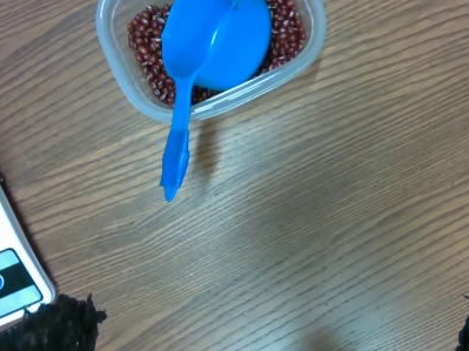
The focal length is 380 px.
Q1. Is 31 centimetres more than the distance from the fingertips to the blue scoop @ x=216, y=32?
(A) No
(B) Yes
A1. B

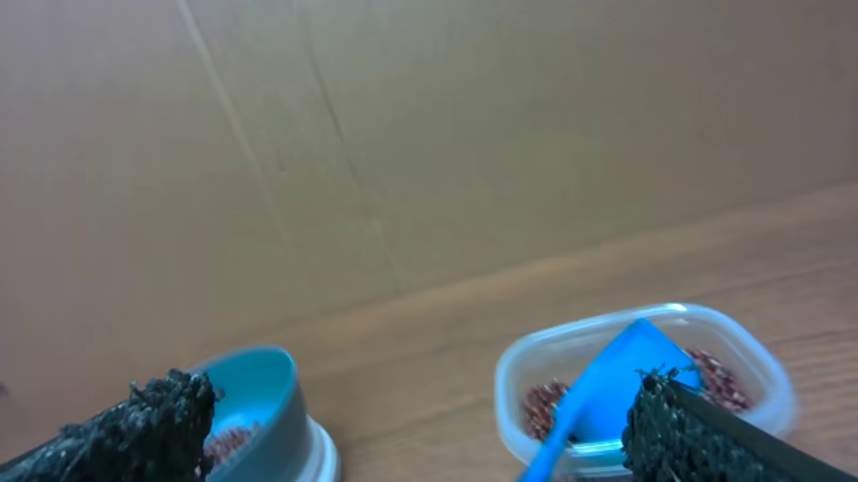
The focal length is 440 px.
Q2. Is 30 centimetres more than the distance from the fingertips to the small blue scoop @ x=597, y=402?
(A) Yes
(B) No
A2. A

